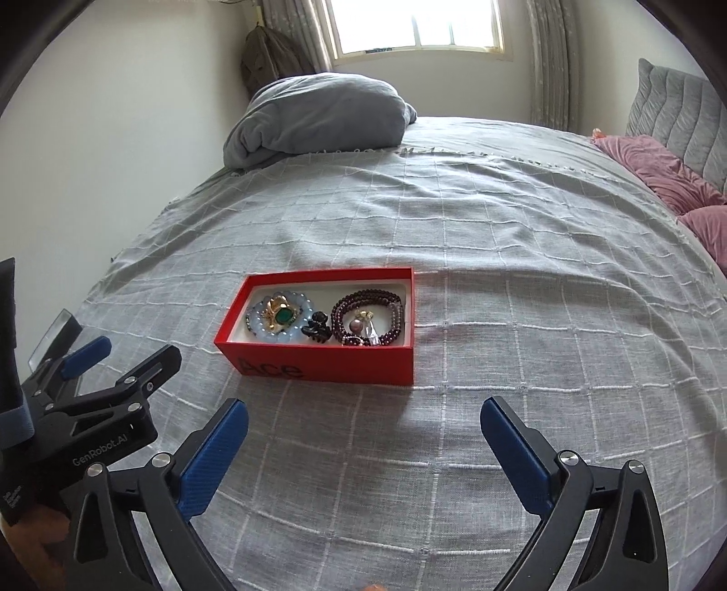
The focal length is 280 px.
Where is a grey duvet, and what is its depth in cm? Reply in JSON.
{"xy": [564, 296], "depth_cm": 26.8}
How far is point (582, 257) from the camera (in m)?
0.310
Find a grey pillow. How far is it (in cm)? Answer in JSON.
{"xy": [329, 112], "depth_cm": 62.9}
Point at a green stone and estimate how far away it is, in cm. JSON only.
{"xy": [284, 317], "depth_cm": 25.4}
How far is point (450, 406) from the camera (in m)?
0.219
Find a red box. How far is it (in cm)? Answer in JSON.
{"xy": [331, 362], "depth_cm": 22.2}
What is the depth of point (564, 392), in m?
0.203
